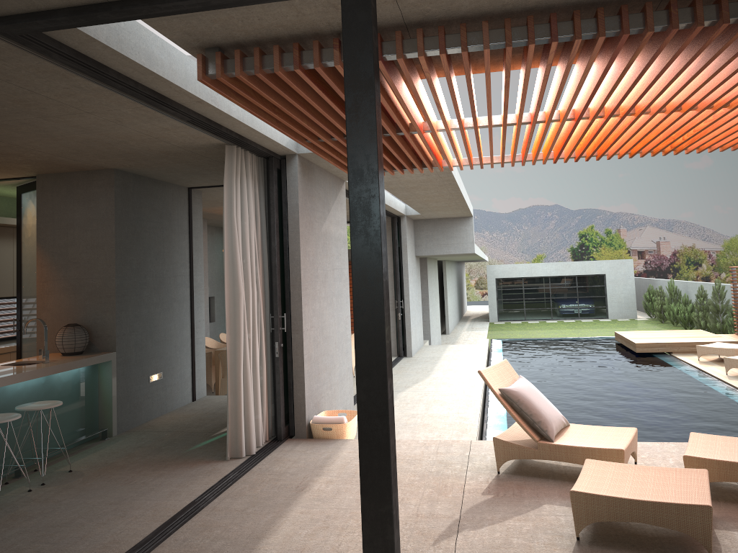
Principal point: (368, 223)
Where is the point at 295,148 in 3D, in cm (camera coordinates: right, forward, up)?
(-77, 672, 79)

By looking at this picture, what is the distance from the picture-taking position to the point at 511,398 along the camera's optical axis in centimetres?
521

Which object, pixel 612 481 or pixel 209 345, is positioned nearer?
pixel 612 481

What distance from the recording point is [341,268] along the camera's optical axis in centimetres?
841

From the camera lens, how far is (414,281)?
1564cm

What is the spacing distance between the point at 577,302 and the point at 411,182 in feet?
77.0

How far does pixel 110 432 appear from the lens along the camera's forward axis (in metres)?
6.89

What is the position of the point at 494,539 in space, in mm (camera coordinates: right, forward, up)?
(777, 3933, -1957)

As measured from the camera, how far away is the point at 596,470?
14.1ft

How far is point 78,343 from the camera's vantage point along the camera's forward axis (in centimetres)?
683

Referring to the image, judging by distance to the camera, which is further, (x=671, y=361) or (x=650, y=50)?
(x=671, y=361)

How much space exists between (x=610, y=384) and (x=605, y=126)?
618 centimetres

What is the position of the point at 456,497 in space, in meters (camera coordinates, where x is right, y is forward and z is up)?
(0.64, 4.68, -2.02)

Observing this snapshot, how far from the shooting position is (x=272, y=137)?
6026 millimetres

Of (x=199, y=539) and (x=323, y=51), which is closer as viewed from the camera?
(x=323, y=51)

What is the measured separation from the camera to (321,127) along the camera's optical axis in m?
5.08

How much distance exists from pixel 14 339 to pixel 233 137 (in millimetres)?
5881

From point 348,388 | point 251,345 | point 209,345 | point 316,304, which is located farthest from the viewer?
point 209,345

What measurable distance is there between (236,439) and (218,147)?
2.79m

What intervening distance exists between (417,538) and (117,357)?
14.3 ft

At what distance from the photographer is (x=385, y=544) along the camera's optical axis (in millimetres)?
2372

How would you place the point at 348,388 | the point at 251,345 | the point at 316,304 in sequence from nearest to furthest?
the point at 251,345 < the point at 316,304 < the point at 348,388

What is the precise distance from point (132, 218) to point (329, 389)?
307 centimetres
